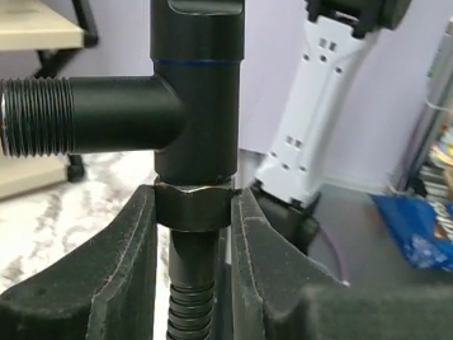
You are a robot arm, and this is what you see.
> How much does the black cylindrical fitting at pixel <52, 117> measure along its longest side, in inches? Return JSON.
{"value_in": 1.7}
